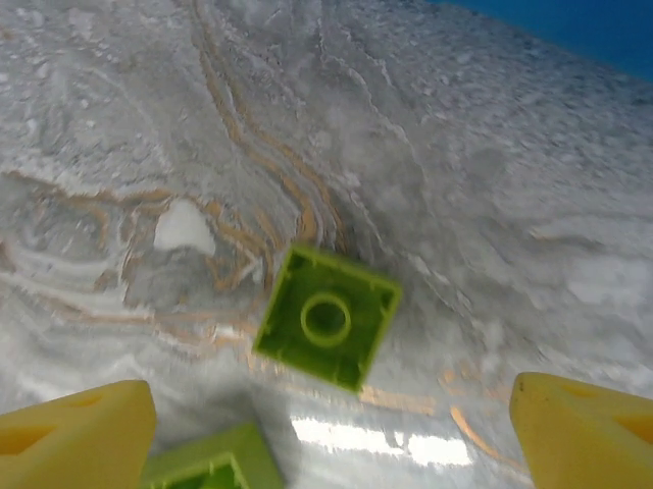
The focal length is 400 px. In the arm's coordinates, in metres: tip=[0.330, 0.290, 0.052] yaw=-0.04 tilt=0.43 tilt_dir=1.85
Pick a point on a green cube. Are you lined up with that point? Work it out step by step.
Green cube: at (332, 308)
Where the gripper would land: (339, 375)
Gap right in the picture ≈ -0.003 m
Gap up in the picture ≈ 0.017 m
Picture right, in the arm's axes = (cos(yaw), sin(yaw)) = (cos(-0.04), sin(-0.04)) = (0.999, -0.040)
Picture up, in the arm's axes = (-sin(yaw), cos(yaw)) = (0.040, 0.999)
Move = gap right · picture right + gap up · picture up = -0.003 · (0.999, -0.040) + 0.017 · (0.040, 0.999) = (-0.002, 0.017) m
New position = tip + move = (0.330, 0.290) + (-0.002, 0.017) = (0.328, 0.307) m
Length of the move = √((-0.002)² + 0.017²) = 0.017 m
Lined up (within 0.02 m)? 0.017 < 0.02, so yes
